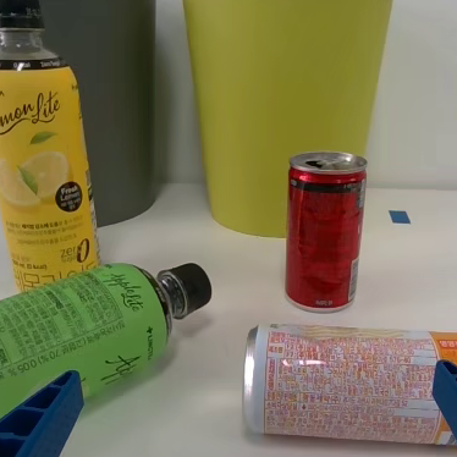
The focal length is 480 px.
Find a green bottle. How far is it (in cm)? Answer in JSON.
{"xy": [108, 325], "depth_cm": 23.9}
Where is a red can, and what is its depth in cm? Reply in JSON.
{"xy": [326, 203], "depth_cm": 30.6}
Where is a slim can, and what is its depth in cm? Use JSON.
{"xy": [285, 379], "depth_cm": 21.3}
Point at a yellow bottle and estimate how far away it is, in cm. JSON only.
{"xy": [28, 108], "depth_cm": 29.2}
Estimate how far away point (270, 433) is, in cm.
22.4
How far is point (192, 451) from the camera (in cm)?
22.9
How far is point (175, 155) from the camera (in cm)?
61.2
